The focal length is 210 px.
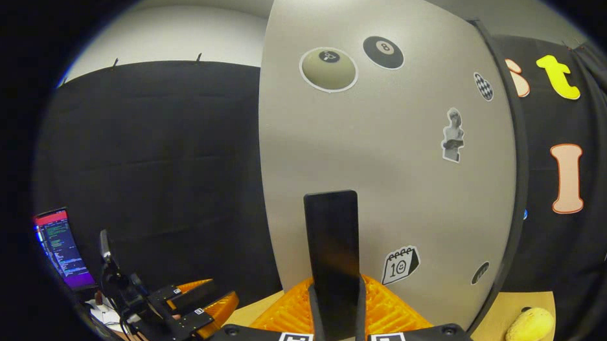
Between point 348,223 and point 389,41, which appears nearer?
point 348,223

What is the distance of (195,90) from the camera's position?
64.1cm

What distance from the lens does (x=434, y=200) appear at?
0.155 m

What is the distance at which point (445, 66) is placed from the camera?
16.0cm

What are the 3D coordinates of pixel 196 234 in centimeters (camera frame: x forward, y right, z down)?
(62.8, -38.8, 23.8)

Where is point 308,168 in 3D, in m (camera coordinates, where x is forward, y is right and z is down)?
(0.141, 0.003, -0.002)

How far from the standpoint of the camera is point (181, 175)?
0.619 meters

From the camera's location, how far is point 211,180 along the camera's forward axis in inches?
26.90

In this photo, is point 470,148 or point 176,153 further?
point 176,153

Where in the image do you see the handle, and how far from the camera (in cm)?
(330,244), 11.2 cm

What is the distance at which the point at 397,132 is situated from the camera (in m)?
0.153

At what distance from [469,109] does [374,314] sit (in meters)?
0.237

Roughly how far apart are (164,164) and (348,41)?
0.671 metres

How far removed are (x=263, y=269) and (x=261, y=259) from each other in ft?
0.189

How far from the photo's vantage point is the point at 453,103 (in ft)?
0.527

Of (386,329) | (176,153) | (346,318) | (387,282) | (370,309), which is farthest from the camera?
(176,153)

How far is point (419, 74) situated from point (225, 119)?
70.2cm

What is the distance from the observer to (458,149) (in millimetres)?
161
